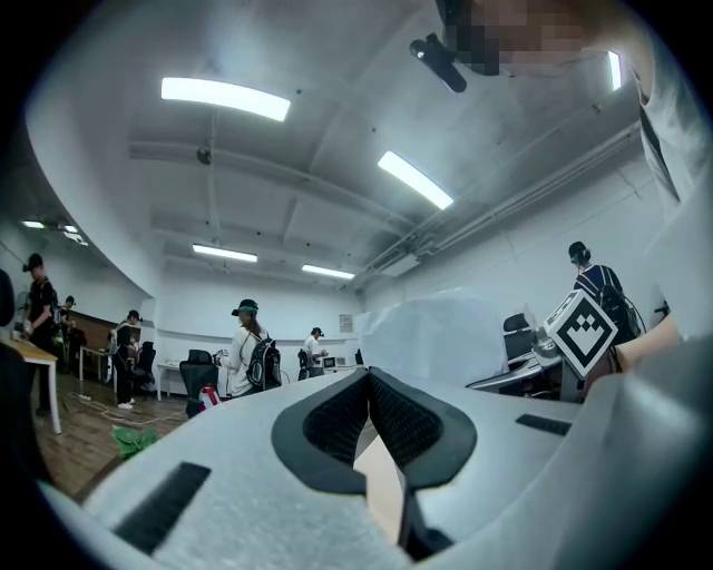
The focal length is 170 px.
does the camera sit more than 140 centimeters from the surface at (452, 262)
Yes

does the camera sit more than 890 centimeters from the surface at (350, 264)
No

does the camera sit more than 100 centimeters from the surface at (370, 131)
Yes

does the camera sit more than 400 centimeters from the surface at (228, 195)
No

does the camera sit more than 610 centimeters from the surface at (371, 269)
No

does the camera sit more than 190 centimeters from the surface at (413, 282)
Yes

